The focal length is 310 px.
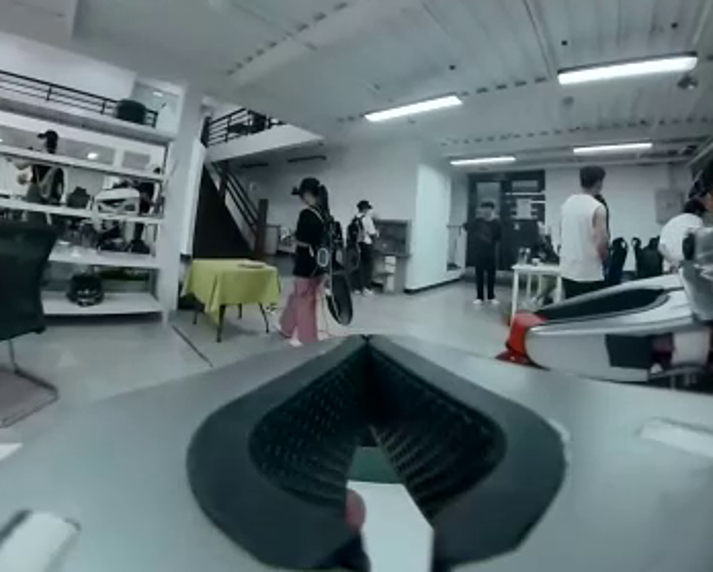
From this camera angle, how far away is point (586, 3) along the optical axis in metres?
1.317

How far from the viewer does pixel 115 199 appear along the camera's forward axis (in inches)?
93.00

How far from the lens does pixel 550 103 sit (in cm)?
313.2

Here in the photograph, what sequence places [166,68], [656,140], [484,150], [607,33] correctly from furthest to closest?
1. [484,150]
2. [656,140]
3. [166,68]
4. [607,33]

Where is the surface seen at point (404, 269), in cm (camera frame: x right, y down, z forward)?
(85.9, -27.7, 556.4)

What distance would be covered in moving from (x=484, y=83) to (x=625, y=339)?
3.839 m

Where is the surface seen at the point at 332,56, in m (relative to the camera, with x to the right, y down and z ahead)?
(-0.274, -2.344, 2.599)

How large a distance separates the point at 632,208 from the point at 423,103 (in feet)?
16.445

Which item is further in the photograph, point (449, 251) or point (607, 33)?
point (449, 251)

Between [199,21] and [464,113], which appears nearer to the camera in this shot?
[199,21]

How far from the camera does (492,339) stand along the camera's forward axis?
11.398 ft

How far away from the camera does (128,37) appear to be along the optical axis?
7.048ft

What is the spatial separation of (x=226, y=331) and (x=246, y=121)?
4.877m

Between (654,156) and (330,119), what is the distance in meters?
6.216

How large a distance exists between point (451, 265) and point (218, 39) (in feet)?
19.744

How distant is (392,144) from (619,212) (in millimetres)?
4698

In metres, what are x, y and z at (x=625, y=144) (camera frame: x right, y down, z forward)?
(4.307, -1.932, 3.545)

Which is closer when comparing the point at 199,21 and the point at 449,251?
the point at 199,21

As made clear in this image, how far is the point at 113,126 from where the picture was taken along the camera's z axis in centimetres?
219.0

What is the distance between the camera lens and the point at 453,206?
625.4 centimetres

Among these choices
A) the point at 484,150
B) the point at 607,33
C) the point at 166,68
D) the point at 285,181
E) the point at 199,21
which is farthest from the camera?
the point at 285,181

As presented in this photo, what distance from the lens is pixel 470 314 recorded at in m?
4.483

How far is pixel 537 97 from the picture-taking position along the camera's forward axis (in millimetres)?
2940
